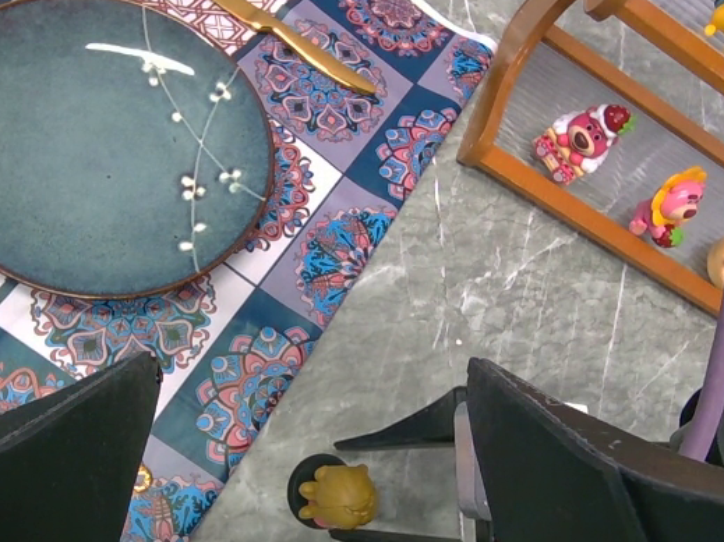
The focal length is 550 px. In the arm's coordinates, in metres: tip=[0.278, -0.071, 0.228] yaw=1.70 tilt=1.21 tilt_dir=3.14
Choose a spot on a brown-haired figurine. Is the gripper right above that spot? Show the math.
Brown-haired figurine: pixel (332, 495)
Where the gripper would land: (209, 427)
Gap right in the image: about 0.068 m
Gap up in the image: about -0.038 m
Image right, in the arm's axes = (cos(yaw), sin(yaw)) = (cos(1.70), sin(1.70)) = (-0.129, 0.992)
Image up, in the arm's axes = (-sin(yaw), cos(yaw)) = (-0.992, -0.129)
Move = gap right * image right + gap up * image up = 0.068 * (-0.129, 0.992) + (-0.038) * (-0.992, -0.129) = (0.029, 0.072) m
Goal = tip + move = (0.278, -0.071) + (0.029, 0.072) = (0.307, 0.001) m
Distance to move = sqrt(0.029^2 + 0.072^2) = 0.078 m
Lined up (within 0.02 m)? 0.078 >= 0.02, so no
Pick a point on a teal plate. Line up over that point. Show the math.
Teal plate: pixel (63, 110)
Where the gripper would land: (209, 427)
Gap right in the image: about -0.112 m
Gap up in the image: about 0.196 m
Image right, in the arm's axes = (cos(yaw), sin(yaw)) = (cos(1.70), sin(1.70)) = (-0.129, 0.992)
Image up, in the arm's axes = (-sin(yaw), cos(yaw)) = (-0.992, -0.129)
Move = gap right * image right + gap up * image up = -0.112 * (-0.129, 0.992) + 0.196 * (-0.992, -0.129) = (-0.180, -0.136) m
Goal = tip + move = (0.278, -0.071) + (-0.180, -0.136) = (0.098, -0.207) m
Distance to move = sqrt((-0.180)^2 + (-0.136)^2) = 0.226 m
Lined up already (within 0.02 m)? 0.226 >= 0.02, so no
